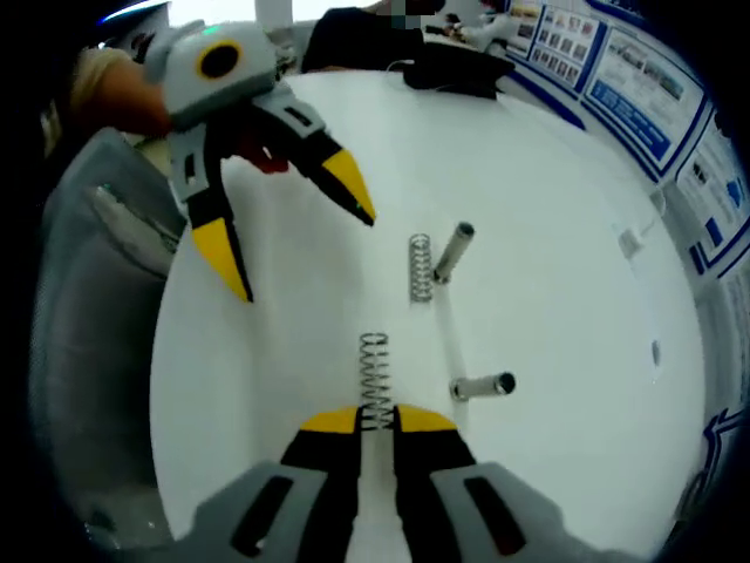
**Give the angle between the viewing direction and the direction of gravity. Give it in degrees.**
27 deg

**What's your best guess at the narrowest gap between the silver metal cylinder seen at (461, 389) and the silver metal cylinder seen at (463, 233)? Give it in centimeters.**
7.1 centimetres

